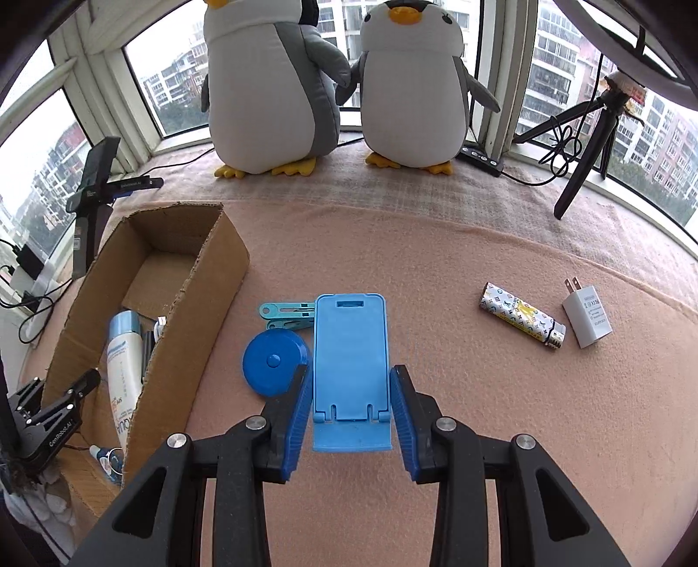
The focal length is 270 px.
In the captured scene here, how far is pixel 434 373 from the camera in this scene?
0.176m

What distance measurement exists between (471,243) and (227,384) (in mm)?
241

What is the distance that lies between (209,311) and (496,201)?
30.4cm

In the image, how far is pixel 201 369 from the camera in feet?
0.597

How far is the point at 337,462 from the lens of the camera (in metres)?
0.153

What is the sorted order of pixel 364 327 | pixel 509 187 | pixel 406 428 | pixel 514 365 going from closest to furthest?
1. pixel 406 428
2. pixel 364 327
3. pixel 514 365
4. pixel 509 187

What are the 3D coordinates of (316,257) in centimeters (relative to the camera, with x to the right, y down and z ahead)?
(-2.9, -4.0, 23.3)

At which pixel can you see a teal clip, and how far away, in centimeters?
(284, 311), 18.5 centimeters

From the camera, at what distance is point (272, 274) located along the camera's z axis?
8.98 inches

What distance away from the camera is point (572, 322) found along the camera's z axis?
0.576 feet

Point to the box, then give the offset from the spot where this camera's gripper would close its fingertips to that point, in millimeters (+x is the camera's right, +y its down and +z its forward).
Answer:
(196,314), offset (-107, -29, 36)

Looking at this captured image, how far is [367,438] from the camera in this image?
0.355ft

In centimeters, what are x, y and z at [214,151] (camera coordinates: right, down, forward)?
(-24.2, -27.0, 37.9)

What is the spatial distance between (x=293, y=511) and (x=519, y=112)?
483mm

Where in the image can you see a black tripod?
[597,142]

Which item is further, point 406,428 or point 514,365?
point 514,365

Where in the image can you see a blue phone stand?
(351, 349)

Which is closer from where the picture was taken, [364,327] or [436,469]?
[436,469]

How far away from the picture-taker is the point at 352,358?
0.123 m

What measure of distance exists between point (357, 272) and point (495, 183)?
0.707 feet

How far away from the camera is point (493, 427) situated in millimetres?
152

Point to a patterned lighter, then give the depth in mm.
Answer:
(521, 318), 178 mm

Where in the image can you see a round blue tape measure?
(271, 362)
